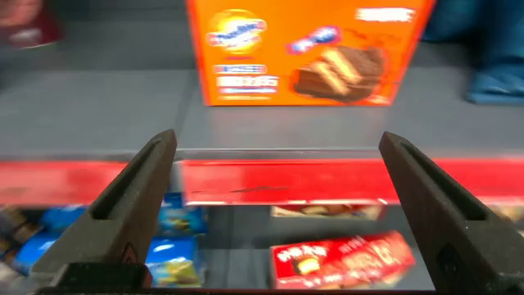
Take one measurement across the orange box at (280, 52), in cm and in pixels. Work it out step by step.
Physical span ≈ 18.1 cm
Endpoints: (196, 52), (412, 52)
Span in pixels = 412 − 196 = 216 px
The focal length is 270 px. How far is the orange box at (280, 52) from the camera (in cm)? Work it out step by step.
Distance from the camera = focal length × physical span ÷ span in pixels = 270 × 18.1 ÷ 216 = 22.6 cm
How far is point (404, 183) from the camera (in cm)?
10.2
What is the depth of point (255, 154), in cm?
22.2
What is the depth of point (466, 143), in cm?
22.2
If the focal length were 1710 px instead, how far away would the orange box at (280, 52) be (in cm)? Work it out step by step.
Distance from the camera = focal length × physical span ÷ span in pixels = 1710 × 18.1 ÷ 216 = 143.3 cm
